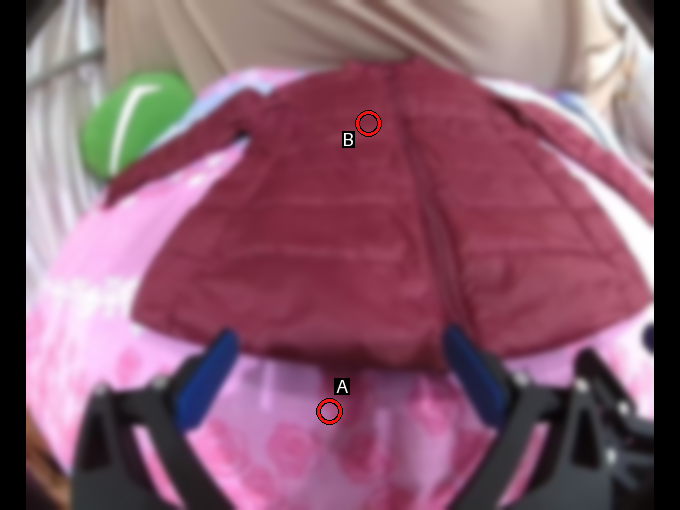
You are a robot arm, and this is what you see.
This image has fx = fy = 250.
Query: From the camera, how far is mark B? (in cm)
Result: Depth: 33.8 cm.
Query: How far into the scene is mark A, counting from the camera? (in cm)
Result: Mark A sits about 12.7 cm away.
